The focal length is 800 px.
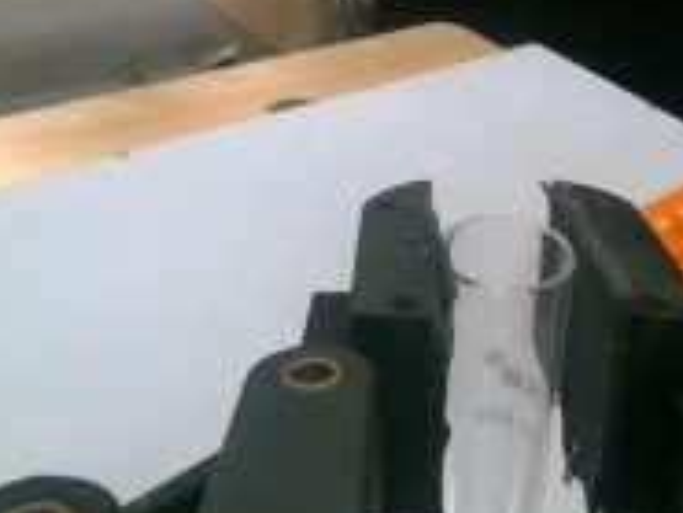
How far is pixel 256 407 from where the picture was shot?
0.231 ft

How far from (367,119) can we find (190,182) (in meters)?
0.144

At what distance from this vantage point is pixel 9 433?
1.044 feet

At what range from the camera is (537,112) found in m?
0.595

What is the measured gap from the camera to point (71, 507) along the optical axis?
0.063 metres

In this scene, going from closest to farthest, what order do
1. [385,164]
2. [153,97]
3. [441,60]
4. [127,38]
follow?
[385,164], [153,97], [441,60], [127,38]

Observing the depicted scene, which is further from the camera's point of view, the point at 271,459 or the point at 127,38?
the point at 127,38

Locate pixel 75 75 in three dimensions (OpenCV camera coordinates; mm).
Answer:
(-612, -421, 1908)

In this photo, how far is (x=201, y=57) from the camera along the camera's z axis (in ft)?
6.821

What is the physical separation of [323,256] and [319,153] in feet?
0.338

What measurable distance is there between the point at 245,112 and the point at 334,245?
18.2 cm

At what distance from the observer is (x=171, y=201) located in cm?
44.9

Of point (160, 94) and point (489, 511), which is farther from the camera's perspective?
point (160, 94)

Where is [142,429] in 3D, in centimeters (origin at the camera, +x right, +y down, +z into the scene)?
(-7.8, 6.9, 32.7)

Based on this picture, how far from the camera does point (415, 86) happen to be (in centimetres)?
60.2

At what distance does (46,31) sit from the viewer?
6.780ft

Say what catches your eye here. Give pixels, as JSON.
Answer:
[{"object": "clear glass test tube", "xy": [500, 389]}]

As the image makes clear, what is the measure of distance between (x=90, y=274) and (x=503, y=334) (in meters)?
0.337
